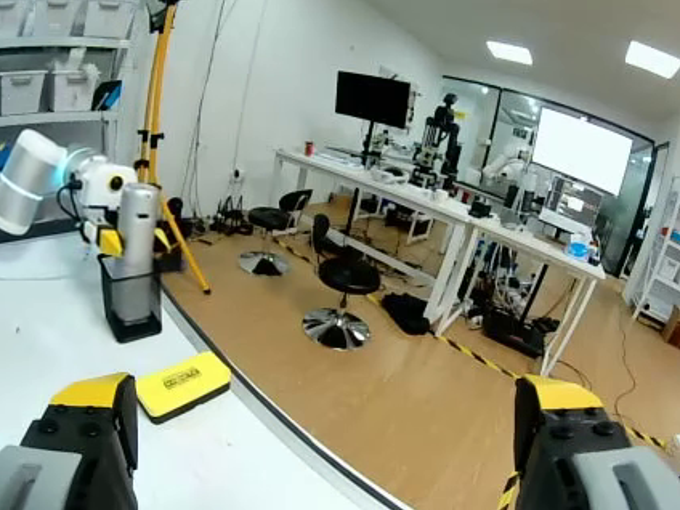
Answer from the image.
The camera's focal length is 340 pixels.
Under 70 centimetres from the camera, the point at (573, 188)? Reply YES or NO. -> NO
How far does the point at (169, 178) sit from the point at (140, 250)? Round it. Write numbers in words. -> Two hundred thirty-five centimetres
Can you estimate how far the point at (315, 60) is from the point at (573, 188)? Round it. Write numbers in words. -> Two hundred sixty-nine centimetres
I need to know if the point at (169, 178) is closer than 200 centimetres to the camera. Reply YES or NO. -> NO
Which object lies further away from the lens, the point at (315, 60) or the point at (267, 491)? -> The point at (315, 60)
